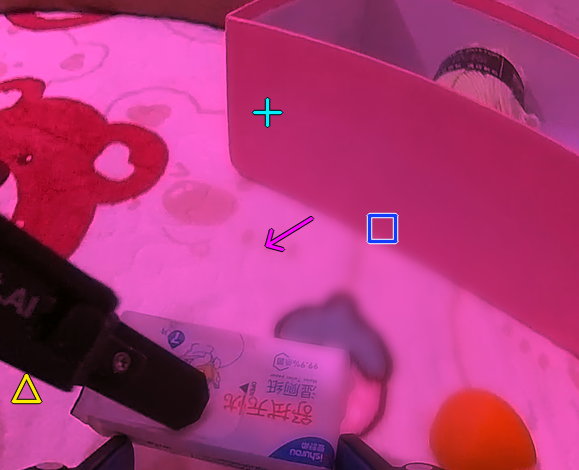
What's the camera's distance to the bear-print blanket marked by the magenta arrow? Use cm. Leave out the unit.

28.3

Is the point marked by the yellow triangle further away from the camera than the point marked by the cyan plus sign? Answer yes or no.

no

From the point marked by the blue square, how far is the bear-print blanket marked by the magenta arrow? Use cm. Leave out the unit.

6.8

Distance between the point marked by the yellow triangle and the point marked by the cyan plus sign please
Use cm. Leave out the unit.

19.6

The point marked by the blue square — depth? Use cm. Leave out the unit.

28.8

